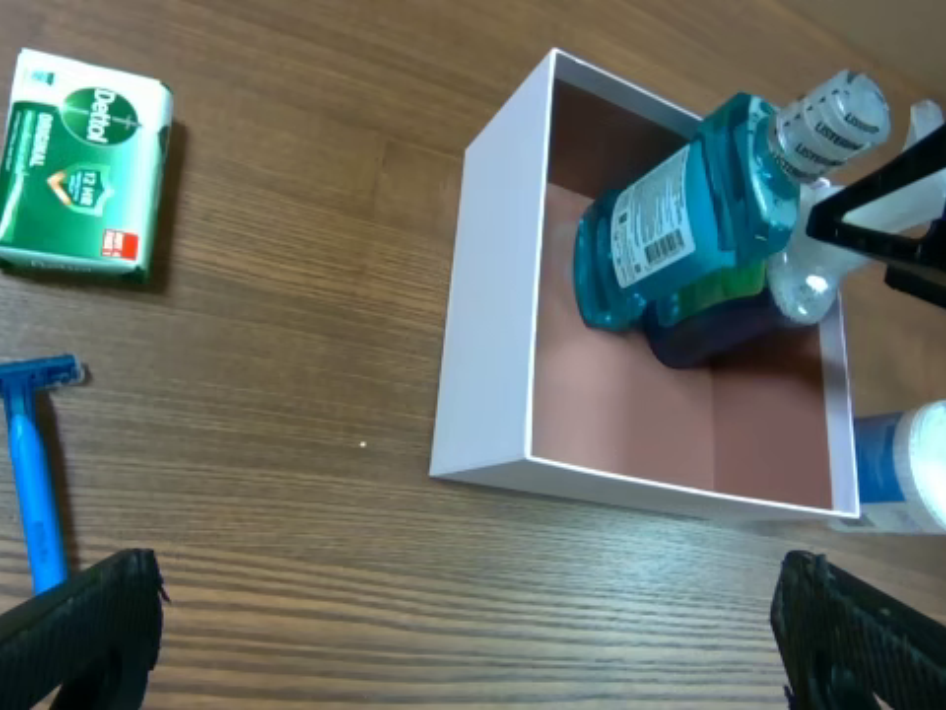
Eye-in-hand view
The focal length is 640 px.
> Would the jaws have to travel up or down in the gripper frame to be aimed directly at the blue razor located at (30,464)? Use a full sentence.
For pointing at the blue razor located at (30,464), the required vertical shift in the gripper frame is down.
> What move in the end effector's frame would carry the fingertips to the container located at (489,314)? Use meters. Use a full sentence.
Using the gripper's own axes, the move from the fingertips to the container located at (489,314) is 0.009 meters right, 0.037 meters down and 0.194 meters forward.
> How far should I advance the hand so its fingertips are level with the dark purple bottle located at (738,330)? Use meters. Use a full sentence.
Looking down the gripper's axis, the fingertips are behind the dark purple bottle located at (738,330) by 0.242 meters.
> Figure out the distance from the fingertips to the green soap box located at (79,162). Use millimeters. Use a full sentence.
The green soap box located at (79,162) sits 244 millimeters from the gripper's fingertips.
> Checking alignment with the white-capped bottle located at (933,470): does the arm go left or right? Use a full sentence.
Compared with the jaws, the white-capped bottle located at (933,470) is off to the right.
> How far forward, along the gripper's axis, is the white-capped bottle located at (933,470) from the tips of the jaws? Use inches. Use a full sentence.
The forward offset of the white-capped bottle located at (933,470) from the gripper's fingertips along the gripper's pointing direction is 9.0 inches.
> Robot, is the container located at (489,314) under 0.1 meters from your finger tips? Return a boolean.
false
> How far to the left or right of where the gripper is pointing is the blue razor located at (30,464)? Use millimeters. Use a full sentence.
Taken left-right from the claw, the blue razor located at (30,464) is located 159 millimeters left.
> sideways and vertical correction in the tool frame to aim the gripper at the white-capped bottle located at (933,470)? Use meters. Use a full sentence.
Aligning the claw with the white-capped bottle located at (933,470) in the tool frame takes 0.267 meters right and 0.147 meters down.
